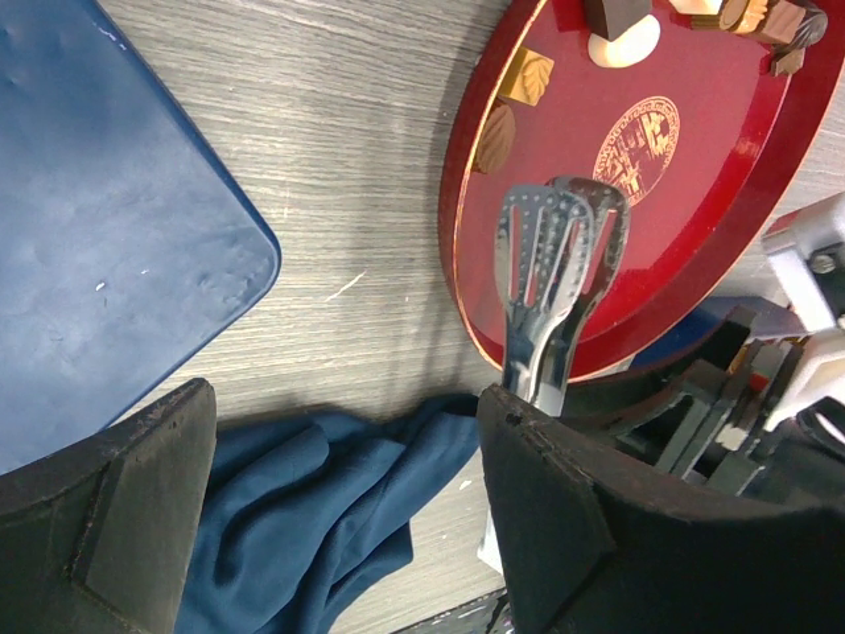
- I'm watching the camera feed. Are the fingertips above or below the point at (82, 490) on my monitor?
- above
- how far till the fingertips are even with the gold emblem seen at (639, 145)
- 0.214 m
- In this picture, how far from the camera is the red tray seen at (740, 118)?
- 0.373 m
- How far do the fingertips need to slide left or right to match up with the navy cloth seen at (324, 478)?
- left by 0.014 m
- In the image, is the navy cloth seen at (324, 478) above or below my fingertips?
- below
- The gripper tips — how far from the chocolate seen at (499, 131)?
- 0.189 m
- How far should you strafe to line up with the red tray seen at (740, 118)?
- right by 0.258 m
